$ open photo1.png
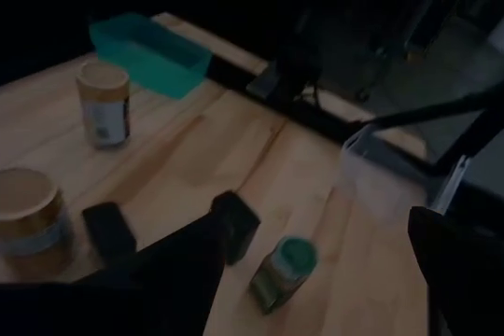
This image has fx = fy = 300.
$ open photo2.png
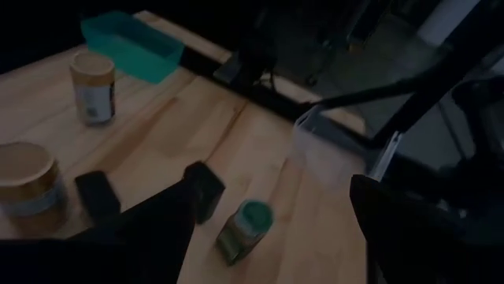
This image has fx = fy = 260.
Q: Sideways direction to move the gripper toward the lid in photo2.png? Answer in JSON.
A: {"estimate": "left"}
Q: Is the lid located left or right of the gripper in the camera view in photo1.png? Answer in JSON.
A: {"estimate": "left"}
